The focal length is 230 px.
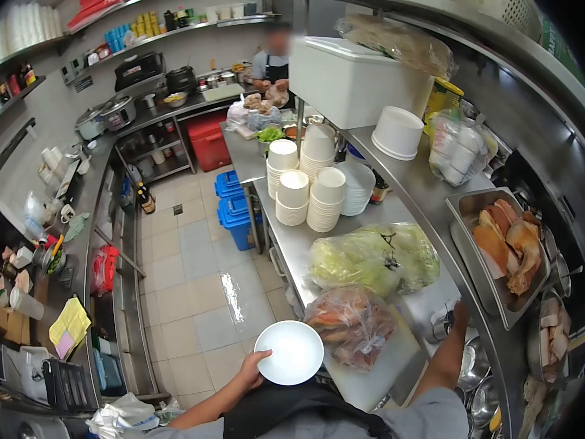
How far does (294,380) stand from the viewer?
429 mm

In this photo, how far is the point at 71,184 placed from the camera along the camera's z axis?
1061 mm

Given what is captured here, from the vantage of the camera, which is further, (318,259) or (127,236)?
(127,236)

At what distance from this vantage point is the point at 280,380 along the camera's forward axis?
432mm

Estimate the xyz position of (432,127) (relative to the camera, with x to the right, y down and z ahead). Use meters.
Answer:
(0.341, -0.223, 0.433)

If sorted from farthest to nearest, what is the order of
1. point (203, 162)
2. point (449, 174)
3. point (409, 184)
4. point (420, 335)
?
point (203, 162)
point (420, 335)
point (409, 184)
point (449, 174)

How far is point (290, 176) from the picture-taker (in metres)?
0.82

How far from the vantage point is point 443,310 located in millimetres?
725

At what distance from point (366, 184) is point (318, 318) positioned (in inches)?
22.79

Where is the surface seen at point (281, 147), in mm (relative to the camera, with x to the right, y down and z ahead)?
(-39, -283, 852)

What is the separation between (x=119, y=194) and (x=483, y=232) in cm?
237.0

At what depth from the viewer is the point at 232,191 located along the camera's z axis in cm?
160.6

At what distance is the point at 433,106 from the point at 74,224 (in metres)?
1.84

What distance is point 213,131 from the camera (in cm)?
197.2

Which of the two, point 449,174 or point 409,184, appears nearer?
point 449,174

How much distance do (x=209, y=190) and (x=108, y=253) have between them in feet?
4.08

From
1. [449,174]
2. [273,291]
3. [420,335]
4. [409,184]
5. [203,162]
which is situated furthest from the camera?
[203,162]

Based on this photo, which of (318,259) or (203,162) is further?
(203,162)

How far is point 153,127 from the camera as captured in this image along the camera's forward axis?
1860 mm

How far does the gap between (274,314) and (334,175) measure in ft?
3.74

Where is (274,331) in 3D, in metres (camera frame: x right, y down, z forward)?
(-0.040, 0.271, 0.497)

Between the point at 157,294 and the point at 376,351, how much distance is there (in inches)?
65.79

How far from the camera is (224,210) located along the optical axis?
4.899 feet
